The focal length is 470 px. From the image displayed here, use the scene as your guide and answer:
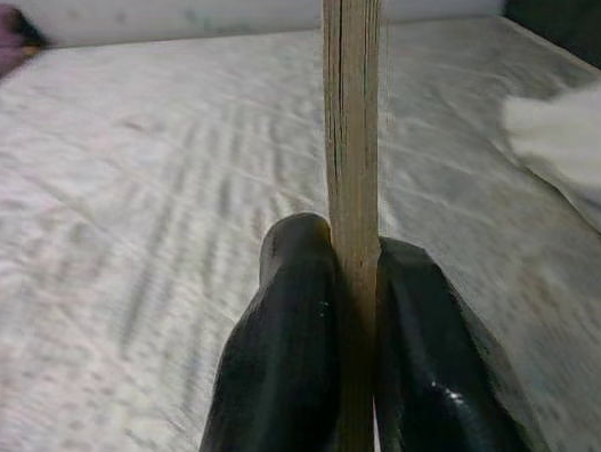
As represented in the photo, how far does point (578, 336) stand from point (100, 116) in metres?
0.822

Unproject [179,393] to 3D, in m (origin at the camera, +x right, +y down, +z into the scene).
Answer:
(-0.099, 0.137, 0.386)

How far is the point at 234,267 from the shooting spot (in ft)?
1.646

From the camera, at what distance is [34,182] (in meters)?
0.688

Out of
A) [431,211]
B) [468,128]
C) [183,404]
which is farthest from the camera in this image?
[468,128]

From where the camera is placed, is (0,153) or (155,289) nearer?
(155,289)

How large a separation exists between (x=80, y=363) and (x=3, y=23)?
106.2cm

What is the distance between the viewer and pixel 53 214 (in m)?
0.614

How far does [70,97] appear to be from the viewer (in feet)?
3.115

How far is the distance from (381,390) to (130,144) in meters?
0.759

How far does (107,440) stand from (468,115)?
68.8cm

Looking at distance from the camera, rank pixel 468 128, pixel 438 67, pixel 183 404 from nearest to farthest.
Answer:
pixel 183 404
pixel 468 128
pixel 438 67

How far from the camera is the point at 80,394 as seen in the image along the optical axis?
1.287ft

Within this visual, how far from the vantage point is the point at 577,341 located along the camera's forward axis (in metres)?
0.397

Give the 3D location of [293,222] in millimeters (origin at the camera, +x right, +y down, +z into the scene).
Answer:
(-1, -1, 90)

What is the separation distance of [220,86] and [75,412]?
0.704m

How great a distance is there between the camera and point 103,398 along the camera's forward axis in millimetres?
387

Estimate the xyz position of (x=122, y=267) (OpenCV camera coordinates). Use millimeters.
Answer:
(-195, 46, 516)

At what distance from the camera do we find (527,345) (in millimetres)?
396

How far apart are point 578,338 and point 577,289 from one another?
0.066 meters

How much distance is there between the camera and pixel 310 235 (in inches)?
3.29

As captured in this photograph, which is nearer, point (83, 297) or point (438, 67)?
point (83, 297)

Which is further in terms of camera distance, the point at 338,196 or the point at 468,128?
the point at 468,128
